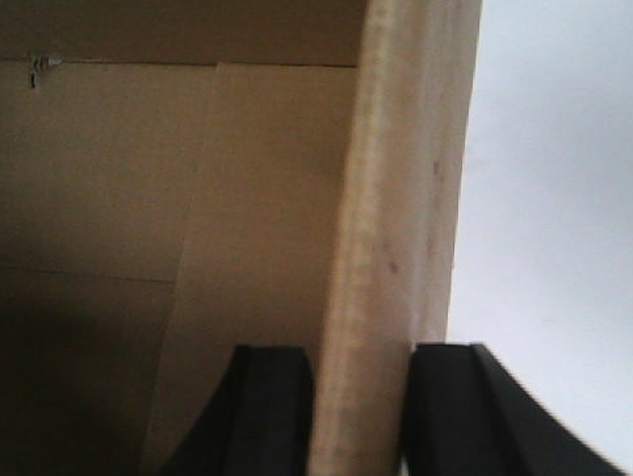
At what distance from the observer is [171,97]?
373 mm

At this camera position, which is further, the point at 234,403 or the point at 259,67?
the point at 259,67

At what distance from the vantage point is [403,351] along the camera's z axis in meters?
0.103

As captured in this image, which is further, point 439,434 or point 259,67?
point 259,67

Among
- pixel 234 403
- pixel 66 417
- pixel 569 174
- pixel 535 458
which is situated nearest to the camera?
pixel 535 458

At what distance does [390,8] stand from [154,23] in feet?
0.858

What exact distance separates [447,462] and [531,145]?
39.1 cm

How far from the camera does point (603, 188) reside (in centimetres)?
42.2

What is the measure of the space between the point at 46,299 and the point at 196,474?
0.313 meters

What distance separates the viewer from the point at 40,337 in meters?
0.361

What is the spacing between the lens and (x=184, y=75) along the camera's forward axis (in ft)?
1.226

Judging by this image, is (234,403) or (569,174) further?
(569,174)

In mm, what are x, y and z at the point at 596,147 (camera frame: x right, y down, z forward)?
(190, -61, 431)

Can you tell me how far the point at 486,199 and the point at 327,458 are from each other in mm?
370

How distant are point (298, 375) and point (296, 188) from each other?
254 millimetres

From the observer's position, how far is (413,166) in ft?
0.342

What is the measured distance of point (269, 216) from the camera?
349 millimetres

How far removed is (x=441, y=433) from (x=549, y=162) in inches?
15.06

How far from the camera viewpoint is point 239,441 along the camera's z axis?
0.089 m

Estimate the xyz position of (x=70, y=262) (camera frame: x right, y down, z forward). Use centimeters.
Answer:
(-13.6, 1.3, 36.9)

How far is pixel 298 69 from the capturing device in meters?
0.360

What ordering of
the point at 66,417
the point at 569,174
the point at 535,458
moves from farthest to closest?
the point at 569,174
the point at 66,417
the point at 535,458

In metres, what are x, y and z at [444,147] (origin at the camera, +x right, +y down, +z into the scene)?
(0.034, -0.024, 0.171)
